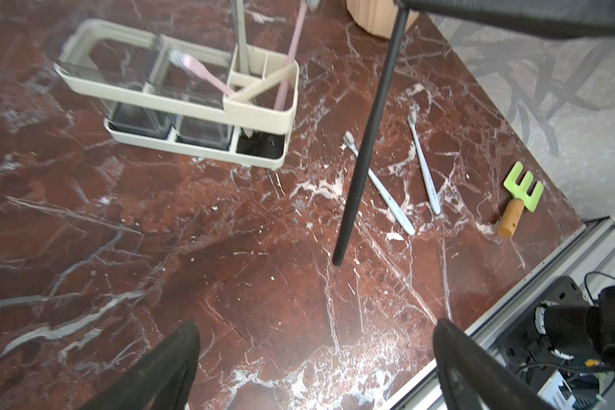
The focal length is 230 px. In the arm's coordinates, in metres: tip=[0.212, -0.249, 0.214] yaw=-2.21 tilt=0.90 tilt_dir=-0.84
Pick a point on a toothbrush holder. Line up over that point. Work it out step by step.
Toothbrush holder: at (184, 105)
Going straight down, the gripper lands at: (272, 316)
Offset right in the image ~ -0.110 m
Offset up in the image ~ 0.188 m
Image right, in the arm's axes = (cos(yaw), sin(yaw)) = (cos(-2.21), sin(-2.21)) = (-0.597, -0.803)
Image up, in the arm's axes = (-sin(yaw), cos(yaw)) = (0.803, -0.597)
Move = offset right * image right + offset up * image up = -0.110 * (-0.597, -0.803) + 0.188 * (0.803, -0.597) = (0.217, -0.024) m
Target = tip + move = (0.212, -0.249) + (0.217, -0.024) = (0.429, -0.273) m
Distance to move = sqrt(0.217**2 + (-0.024)**2) = 0.218 m
Lined up already (within 0.02 m)? 0.218 >= 0.02, so no
